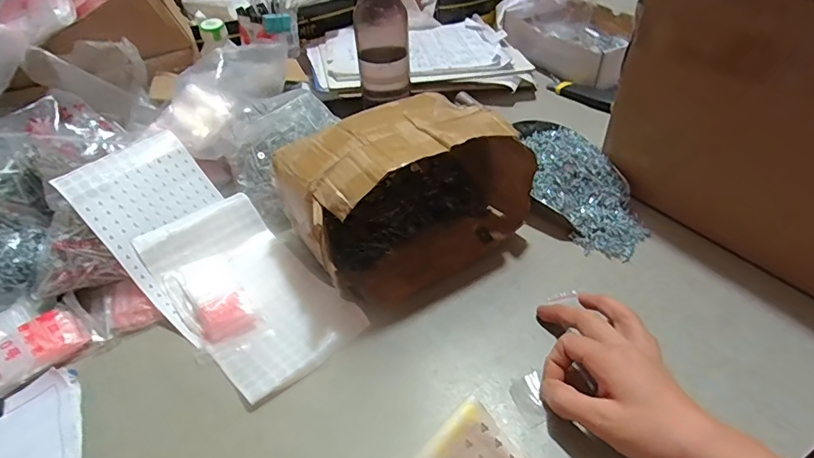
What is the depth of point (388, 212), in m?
0.427
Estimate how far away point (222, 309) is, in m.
0.453
